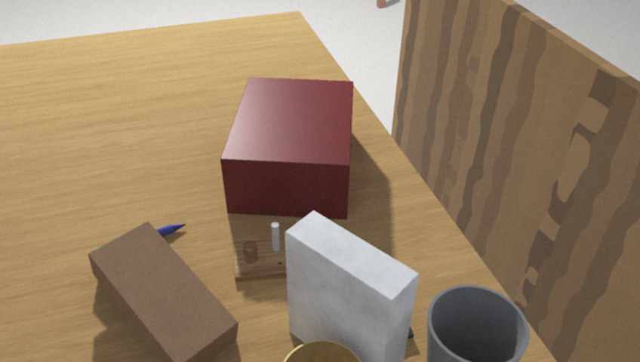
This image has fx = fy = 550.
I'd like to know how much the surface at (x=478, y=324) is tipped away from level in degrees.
83
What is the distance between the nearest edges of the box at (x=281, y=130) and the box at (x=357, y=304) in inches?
6
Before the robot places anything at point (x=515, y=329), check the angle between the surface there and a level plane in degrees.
83
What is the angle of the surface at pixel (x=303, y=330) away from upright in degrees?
0
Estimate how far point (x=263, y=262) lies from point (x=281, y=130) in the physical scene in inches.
7
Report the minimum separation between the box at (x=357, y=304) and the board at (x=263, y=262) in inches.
2
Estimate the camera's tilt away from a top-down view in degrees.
51
